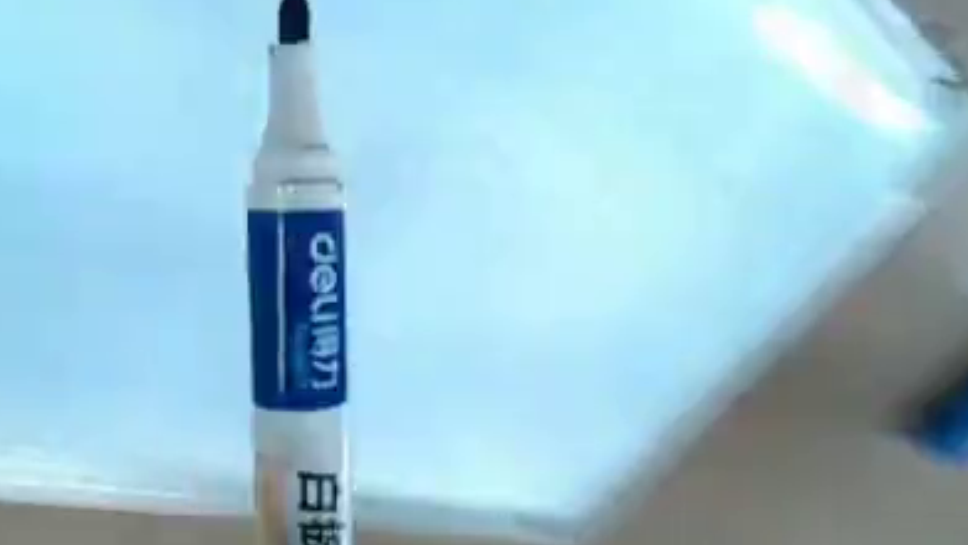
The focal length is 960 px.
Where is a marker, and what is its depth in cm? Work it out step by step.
Pixel: (293, 199)
Edges: (254, 443), (346, 441)
Apparent span = sqrt((346 - 254)^2 + (443 - 441)^2) = 92 px
Physical span: about 1.3 cm
Depth = focal length * physical span / apparent span = 960 * 1.3 / 92 = 13.6 cm
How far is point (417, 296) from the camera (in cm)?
37.8
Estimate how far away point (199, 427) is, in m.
0.373
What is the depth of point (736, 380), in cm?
55.4
